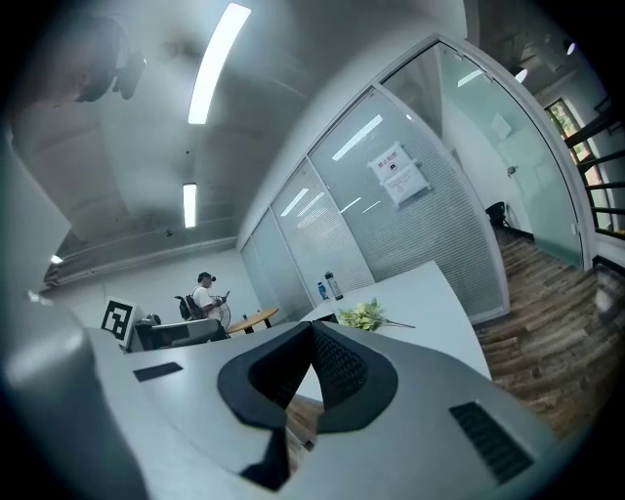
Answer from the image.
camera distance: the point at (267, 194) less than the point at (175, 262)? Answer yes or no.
yes

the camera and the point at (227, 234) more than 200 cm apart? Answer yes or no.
yes

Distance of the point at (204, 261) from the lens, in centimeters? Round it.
around 371 cm

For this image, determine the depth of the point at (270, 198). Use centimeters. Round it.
around 250 cm

